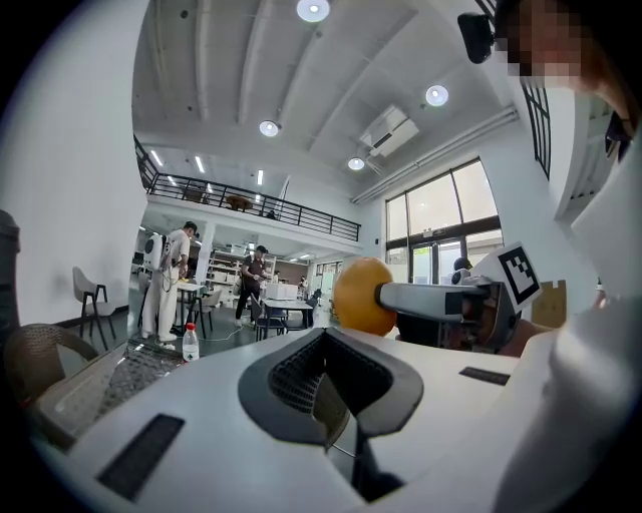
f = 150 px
### Nearer to camera: pixel <392, 204>, or pixel <413, 265>?
1. pixel <413, 265>
2. pixel <392, 204>
1

### Nearer to camera: pixel <317, 260>, or pixel <264, 143>?
1. pixel <264, 143>
2. pixel <317, 260>
1

### Nearer to camera: pixel <372, 166>, or pixel <368, 220>?
1. pixel <368, 220>
2. pixel <372, 166>
2

### Looking at this photo, what's the depth of pixel <285, 233>?
1. 14 feet
2. 8 feet
1

### how far is pixel <368, 220> from pixel <317, 260> in real life
1. 16 feet
2. 10 feet
3. 6 feet
2

### What is the distance between pixel <372, 166> and pixel <392, 204>, measured point to point?
1. 5 feet
2. 8 feet
3. 3 feet
4. 2 feet
1

